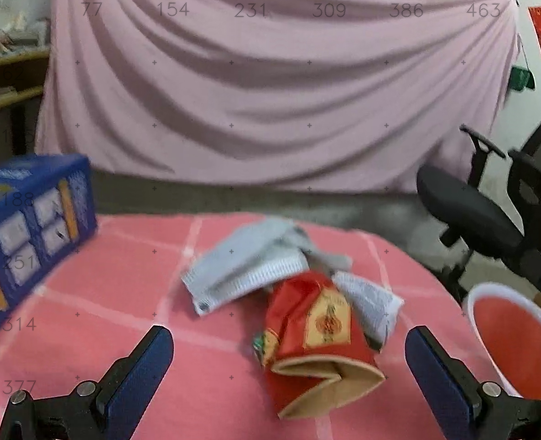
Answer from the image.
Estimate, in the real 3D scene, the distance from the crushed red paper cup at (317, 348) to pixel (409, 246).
1344 millimetres.
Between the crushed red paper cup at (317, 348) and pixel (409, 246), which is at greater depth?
Pixel (409, 246).
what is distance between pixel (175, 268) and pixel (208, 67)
816 millimetres.
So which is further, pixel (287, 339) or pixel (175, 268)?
Pixel (175, 268).
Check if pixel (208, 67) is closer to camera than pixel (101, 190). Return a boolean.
True
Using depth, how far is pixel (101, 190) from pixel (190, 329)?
1160 millimetres.
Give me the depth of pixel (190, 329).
170 millimetres.
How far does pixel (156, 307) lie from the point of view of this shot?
179 millimetres.
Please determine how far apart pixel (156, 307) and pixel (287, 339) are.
95 millimetres.
